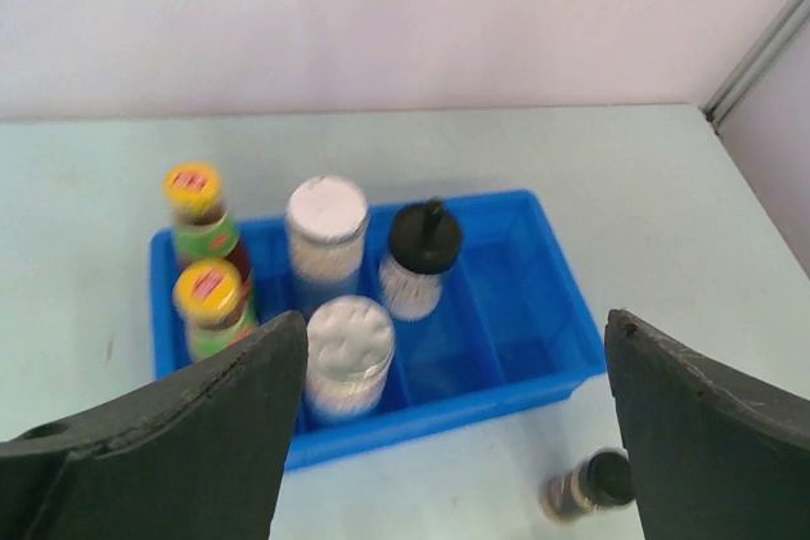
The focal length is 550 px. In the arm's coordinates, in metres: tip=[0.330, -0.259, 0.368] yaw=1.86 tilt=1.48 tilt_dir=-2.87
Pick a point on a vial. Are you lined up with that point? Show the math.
Vial: at (426, 232)
Going straight down, the gripper lands at: (354, 527)
Offset right in the picture ≈ 0.027 m
Offset up in the picture ≈ 0.205 m
Picture right, in the arm's axes = (cos(yaw), sin(yaw)) = (cos(1.86), sin(1.86)) = (-0.285, 0.958)
Picture up, in the arm's axes = (-sin(yaw), cos(yaw)) = (-0.958, -0.285)
Move = offset right * picture right + offset up * picture up = 0.027 * (-0.285, 0.958) + 0.205 * (-0.958, -0.285) = (-0.204, -0.033) m
Goal = tip + move = (0.330, -0.259) + (-0.204, -0.033) = (0.126, -0.292) m
Distance to move = sqrt((-0.204)^2 + (-0.033)^2) = 0.207 m
Lined up (within 0.02 m)? 0.207 >= 0.02, so no
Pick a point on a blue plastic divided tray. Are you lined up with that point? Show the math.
Blue plastic divided tray: at (513, 286)
Going straight down, the gripper lands at: (354, 527)
Offset right in the picture ≈ 0.141 m
Offset up in the picture ≈ 0.239 m
Picture right, in the arm's axes = (cos(yaw), sin(yaw)) = (cos(1.86), sin(1.86)) = (-0.285, 0.958)
Picture up, in the arm's axes = (-sin(yaw), cos(yaw)) = (-0.958, -0.285)
Move = offset right * picture right + offset up * picture up = 0.141 * (-0.285, 0.958) + 0.239 * (-0.958, -0.285) = (-0.269, 0.067) m
Goal = tip + move = (0.330, -0.259) + (-0.269, 0.067) = (0.061, -0.192) m
Distance to move = sqrt((-0.269)^2 + 0.067^2) = 0.277 m
Lined up (within 0.02 m)? 0.277 >= 0.02, so no
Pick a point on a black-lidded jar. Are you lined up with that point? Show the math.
Black-lidded jar: at (589, 489)
Going straight down, the gripper lands at: (354, 527)
Offset right in the picture ≈ 0.158 m
Offset up in the picture ≈ 0.018 m
Picture right, in the arm's axes = (cos(yaw), sin(yaw)) = (cos(1.86), sin(1.86)) = (-0.285, 0.958)
Picture up, in the arm's axes = (-sin(yaw), cos(yaw)) = (-0.958, -0.285)
Move = offset right * picture right + offset up * picture up = 0.158 * (-0.285, 0.958) + 0.018 * (-0.958, -0.285) = (-0.062, 0.146) m
Goal = tip + move = (0.330, -0.259) + (-0.062, 0.146) = (0.268, -0.113) m
Distance to move = sqrt((-0.062)^2 + 0.146^2) = 0.159 m
Lined up (within 0.02 m)? 0.159 >= 0.02, so no
